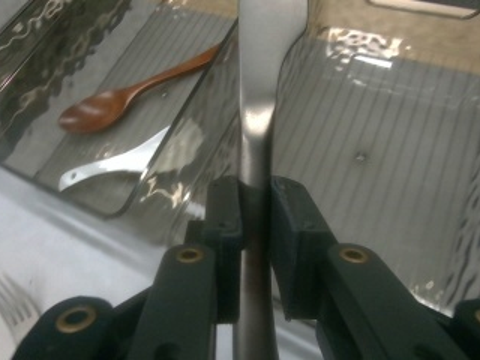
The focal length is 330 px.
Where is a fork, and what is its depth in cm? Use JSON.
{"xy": [18, 311], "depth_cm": 24.9}
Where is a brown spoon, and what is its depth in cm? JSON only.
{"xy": [93, 114], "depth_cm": 28.8}
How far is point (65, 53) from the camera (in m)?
0.284
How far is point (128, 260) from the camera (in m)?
0.250
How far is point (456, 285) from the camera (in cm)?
18.6
